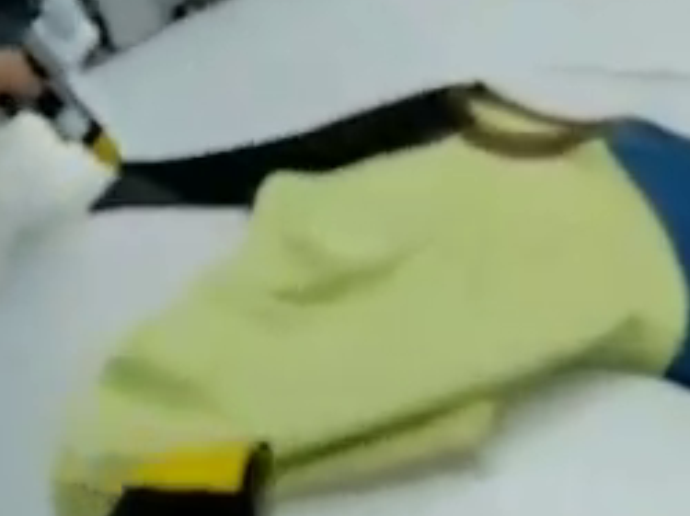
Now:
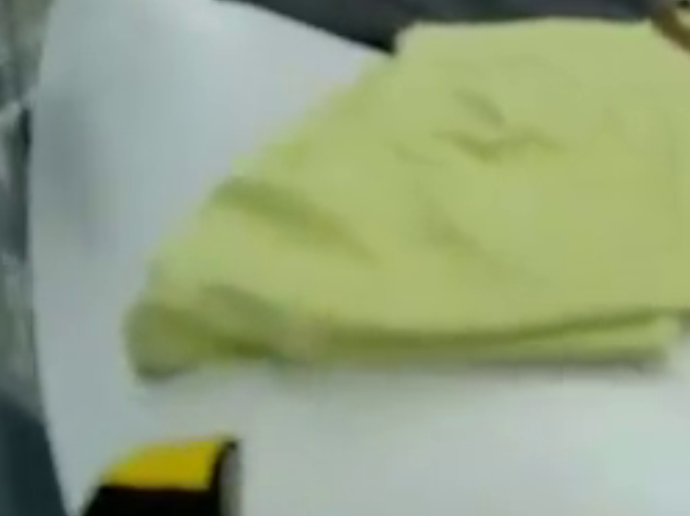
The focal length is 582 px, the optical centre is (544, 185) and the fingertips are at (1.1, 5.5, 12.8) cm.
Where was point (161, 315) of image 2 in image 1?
[79, 488]
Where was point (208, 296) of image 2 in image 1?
[108, 464]
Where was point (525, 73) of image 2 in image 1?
[350, 211]
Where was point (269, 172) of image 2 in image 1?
[141, 346]
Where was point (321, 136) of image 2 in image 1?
[185, 304]
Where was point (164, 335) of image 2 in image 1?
[84, 502]
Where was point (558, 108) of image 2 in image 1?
[381, 235]
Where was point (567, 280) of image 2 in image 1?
[388, 394]
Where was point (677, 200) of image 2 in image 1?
[487, 297]
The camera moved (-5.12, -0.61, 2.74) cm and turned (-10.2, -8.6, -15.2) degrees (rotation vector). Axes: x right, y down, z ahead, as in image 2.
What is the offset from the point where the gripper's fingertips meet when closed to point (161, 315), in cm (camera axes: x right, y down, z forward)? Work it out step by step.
Match in image 1: (79, 488)
Lens distortion: too large to triangulate
Depth by eye ≈ 19.4 cm
Right of the camera ≈ -15.5 cm
Down from the camera ≈ 5.3 cm
From the fingertips = (right, down, depth) − fingertips = (-15.5, 5.3, 19.4) − (1.1, 5.5, 12.8) = (-16.6, -0.2, 6.6) cm
If I closed now, would that point be between the fingertips? no
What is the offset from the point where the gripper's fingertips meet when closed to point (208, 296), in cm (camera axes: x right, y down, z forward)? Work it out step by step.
Match in image 1: (108, 464)
Lens distortion: too large to triangulate
Depth by eye ≈ 19.0 cm
Right of the camera ≈ -12.6 cm
Down from the camera ≈ 4.2 cm
From the fingertips = (right, down, depth) − fingertips = (-12.6, 4.2, 19.0) − (1.1, 5.5, 12.8) = (-13.7, -1.3, 6.2) cm
If I closed now, would that point be between the fingertips? no
